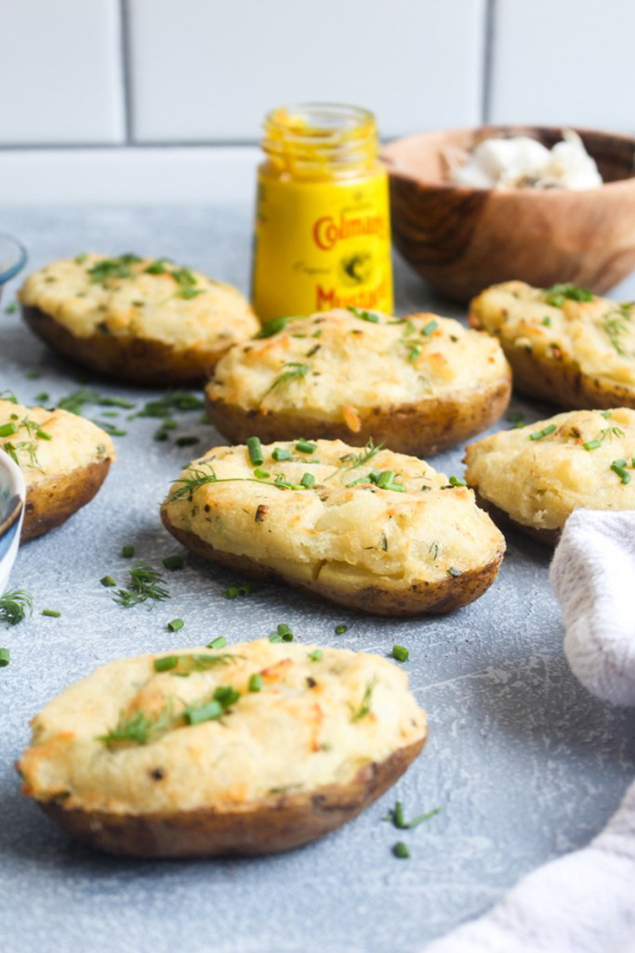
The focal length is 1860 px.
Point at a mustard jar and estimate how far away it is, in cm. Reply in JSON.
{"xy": [320, 213], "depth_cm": 79.9}
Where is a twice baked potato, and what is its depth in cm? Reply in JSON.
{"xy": [221, 748], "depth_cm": 48.5}
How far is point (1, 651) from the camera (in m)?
0.579
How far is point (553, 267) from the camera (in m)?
0.858
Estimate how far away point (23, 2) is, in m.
1.030
